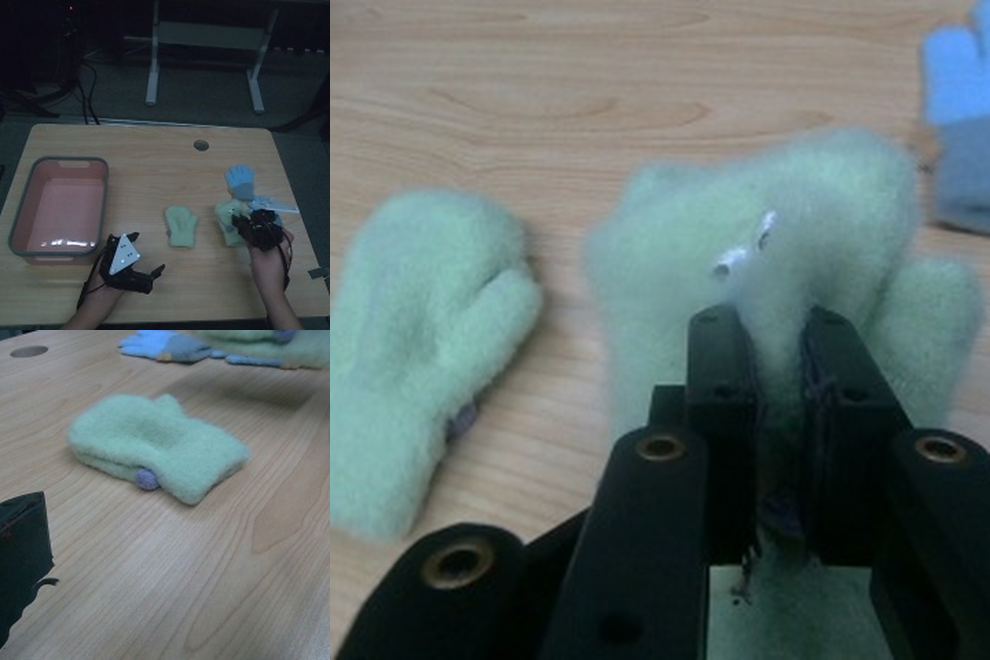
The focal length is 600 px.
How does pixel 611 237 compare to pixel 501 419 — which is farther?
pixel 501 419

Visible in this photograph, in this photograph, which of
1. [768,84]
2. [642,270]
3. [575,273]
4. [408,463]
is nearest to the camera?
[642,270]

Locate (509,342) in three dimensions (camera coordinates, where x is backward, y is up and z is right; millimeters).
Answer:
(-189, -4, -46)

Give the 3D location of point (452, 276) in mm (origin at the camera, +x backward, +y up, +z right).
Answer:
(-192, 17, -64)

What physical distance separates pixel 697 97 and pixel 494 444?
16.2cm

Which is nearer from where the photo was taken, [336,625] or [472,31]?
[336,625]

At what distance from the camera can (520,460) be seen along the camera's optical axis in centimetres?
18.6

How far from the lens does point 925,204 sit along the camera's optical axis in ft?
0.65

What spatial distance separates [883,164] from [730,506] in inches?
3.11

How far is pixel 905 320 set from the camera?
0.10 meters

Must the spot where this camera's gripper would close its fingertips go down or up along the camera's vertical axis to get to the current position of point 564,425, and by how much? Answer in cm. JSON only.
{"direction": "down", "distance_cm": 2.3}

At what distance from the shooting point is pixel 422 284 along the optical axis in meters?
0.19

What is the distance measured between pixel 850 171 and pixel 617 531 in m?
0.09

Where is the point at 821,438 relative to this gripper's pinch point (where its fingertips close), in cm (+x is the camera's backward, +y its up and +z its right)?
(3.5, -0.8, 0.3)

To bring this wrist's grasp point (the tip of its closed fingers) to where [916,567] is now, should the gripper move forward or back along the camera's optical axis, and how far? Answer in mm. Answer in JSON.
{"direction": "back", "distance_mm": 50}

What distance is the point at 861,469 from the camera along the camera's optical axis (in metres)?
0.07

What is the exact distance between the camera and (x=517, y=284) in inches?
7.52

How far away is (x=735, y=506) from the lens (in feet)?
0.26

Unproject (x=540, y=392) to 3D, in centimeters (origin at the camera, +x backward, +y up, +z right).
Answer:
(-19.6, -2.0, -3.8)

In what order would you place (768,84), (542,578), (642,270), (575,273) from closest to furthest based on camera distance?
(542,578), (642,270), (575,273), (768,84)

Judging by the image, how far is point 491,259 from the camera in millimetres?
195

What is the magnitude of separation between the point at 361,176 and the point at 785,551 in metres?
0.26

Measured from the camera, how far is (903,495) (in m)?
0.06

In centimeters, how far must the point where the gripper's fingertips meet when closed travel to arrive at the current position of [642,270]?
3.0

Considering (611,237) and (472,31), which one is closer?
(611,237)

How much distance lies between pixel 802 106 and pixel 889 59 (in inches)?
1.71
